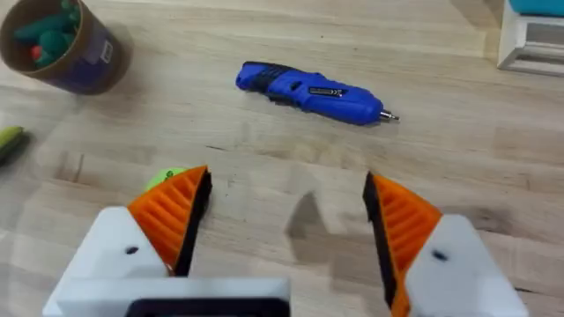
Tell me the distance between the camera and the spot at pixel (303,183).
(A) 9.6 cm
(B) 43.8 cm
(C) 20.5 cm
(B) 43.8 cm

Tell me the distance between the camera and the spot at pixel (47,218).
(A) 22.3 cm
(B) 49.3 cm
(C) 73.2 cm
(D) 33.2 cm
(B) 49.3 cm

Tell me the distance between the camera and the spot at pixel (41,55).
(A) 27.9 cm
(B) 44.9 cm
(B) 44.9 cm

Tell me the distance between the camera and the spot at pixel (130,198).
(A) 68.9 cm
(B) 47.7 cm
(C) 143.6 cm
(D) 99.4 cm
(B) 47.7 cm

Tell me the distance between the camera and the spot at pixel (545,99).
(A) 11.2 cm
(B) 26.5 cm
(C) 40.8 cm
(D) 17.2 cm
(C) 40.8 cm

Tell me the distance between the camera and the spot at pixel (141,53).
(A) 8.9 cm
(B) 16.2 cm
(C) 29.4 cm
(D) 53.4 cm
(D) 53.4 cm

